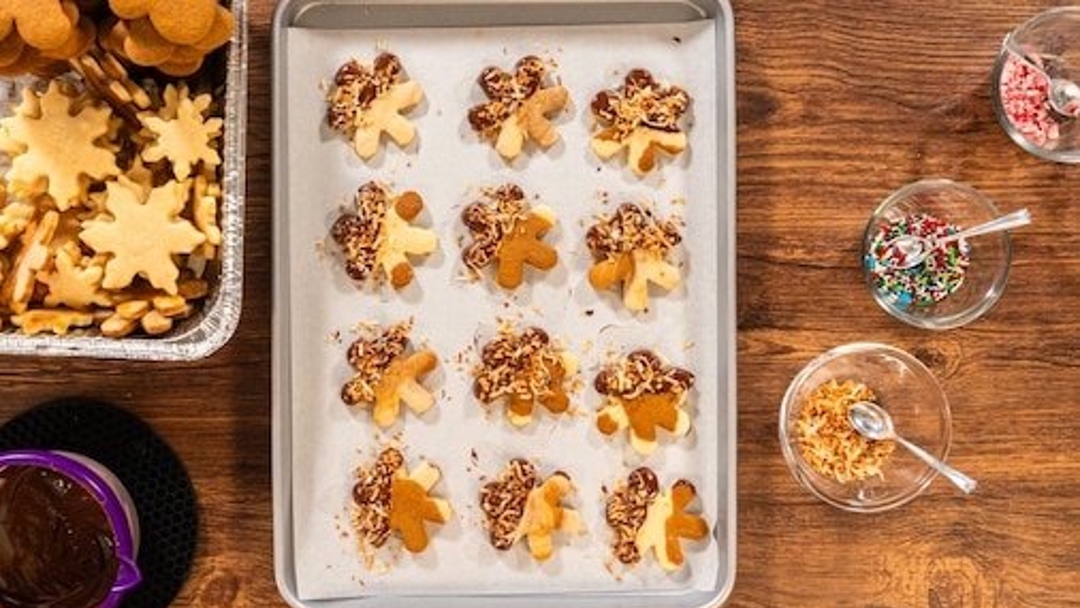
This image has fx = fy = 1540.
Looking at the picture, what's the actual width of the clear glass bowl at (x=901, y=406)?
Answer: 11.8 cm.
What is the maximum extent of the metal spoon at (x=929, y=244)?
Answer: 10.3 cm.
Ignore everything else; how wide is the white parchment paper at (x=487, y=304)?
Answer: 31.1 cm.
